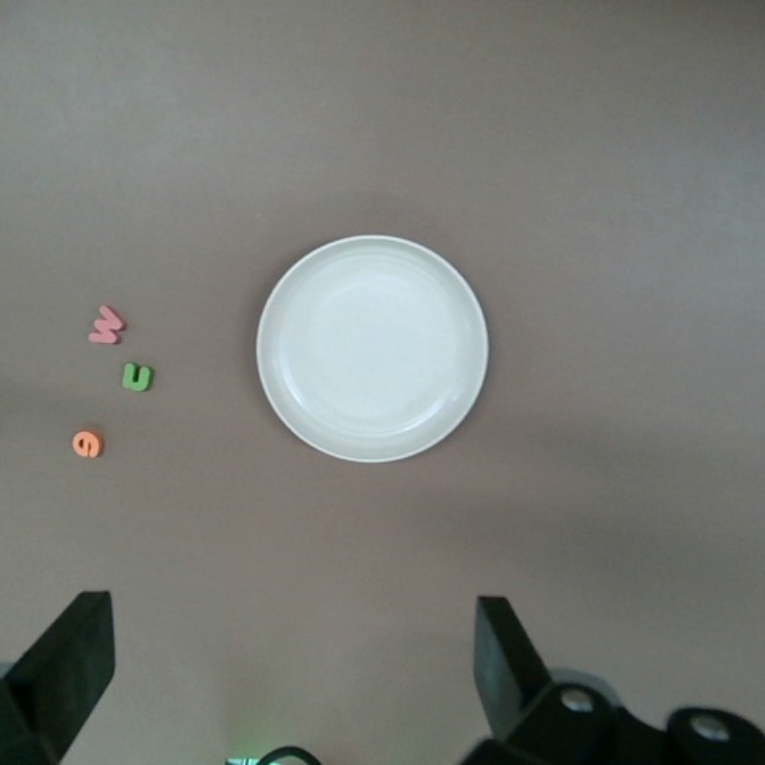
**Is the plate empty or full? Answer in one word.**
Empty

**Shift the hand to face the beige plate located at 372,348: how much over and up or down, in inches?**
right 1.7; up 1.9

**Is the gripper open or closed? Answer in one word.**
Open

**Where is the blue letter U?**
The U is green, not blue; it's left of the plate.

